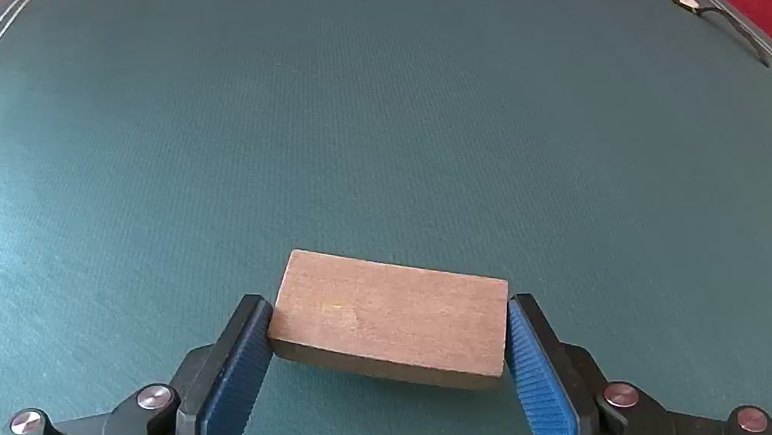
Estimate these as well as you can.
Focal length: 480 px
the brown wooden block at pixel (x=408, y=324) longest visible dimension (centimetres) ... 5.8
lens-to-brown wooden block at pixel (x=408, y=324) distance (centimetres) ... 11.2
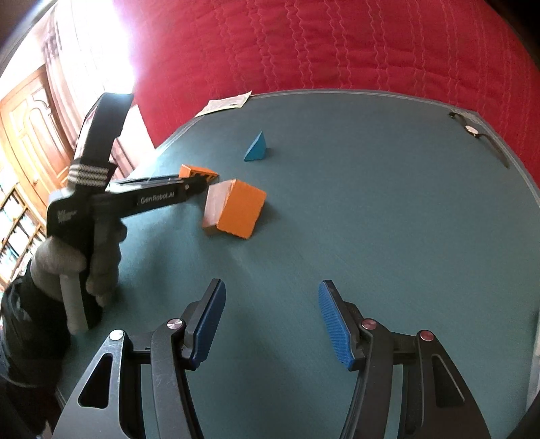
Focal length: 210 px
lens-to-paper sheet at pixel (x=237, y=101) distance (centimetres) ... 46.1
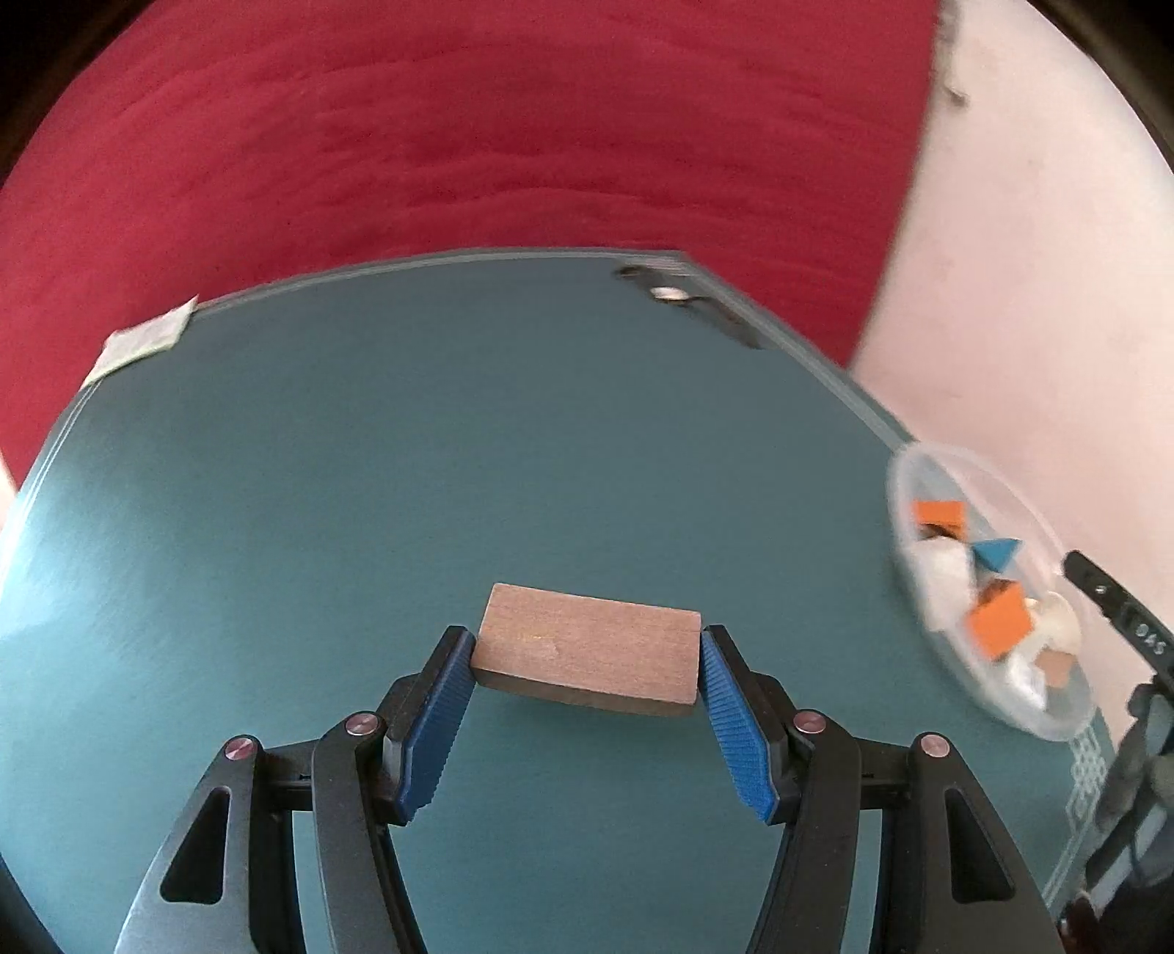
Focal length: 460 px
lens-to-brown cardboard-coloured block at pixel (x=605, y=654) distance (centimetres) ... 11.2
